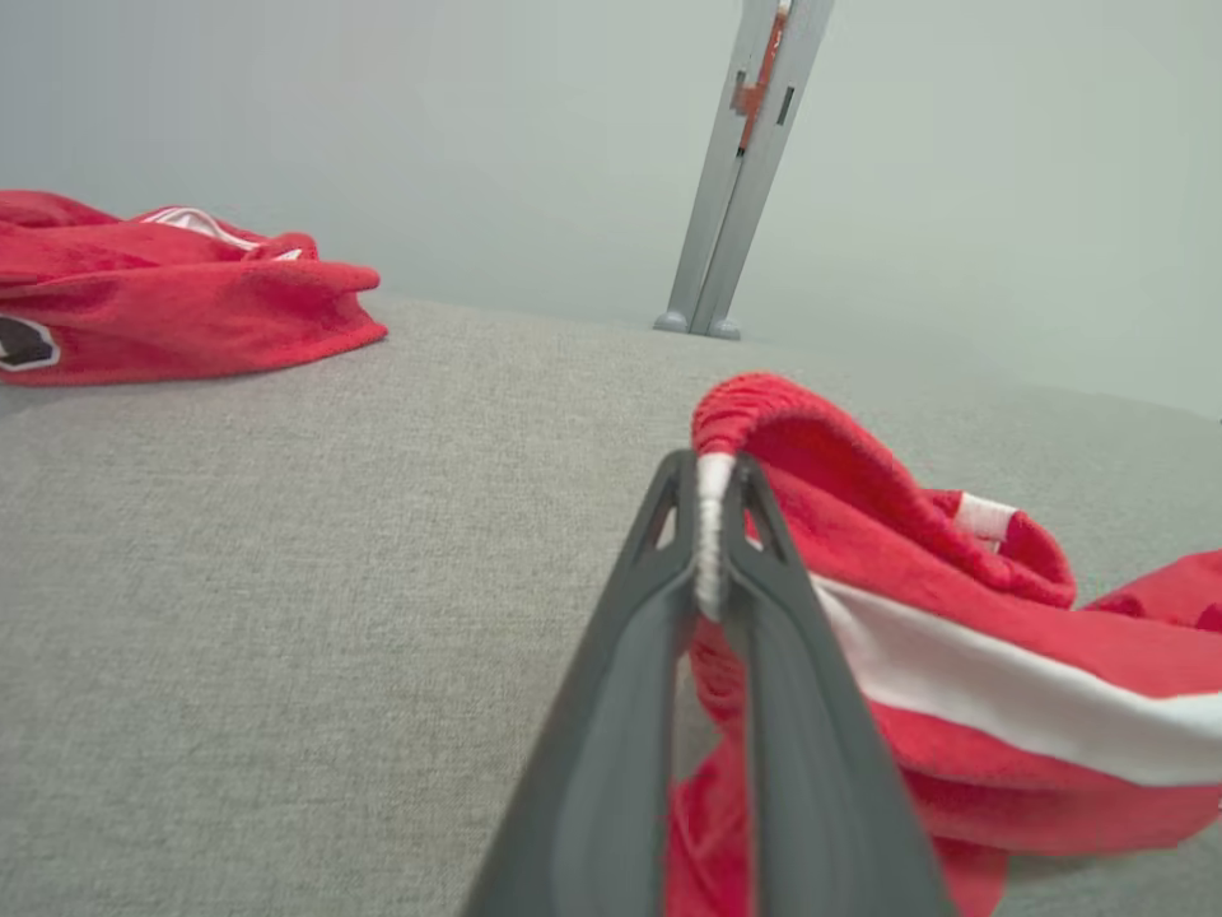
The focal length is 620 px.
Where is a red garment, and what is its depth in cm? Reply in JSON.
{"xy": [41, 291], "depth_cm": 21.8}
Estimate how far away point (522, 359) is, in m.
0.348
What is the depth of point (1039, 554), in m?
0.204
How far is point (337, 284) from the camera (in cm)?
30.3
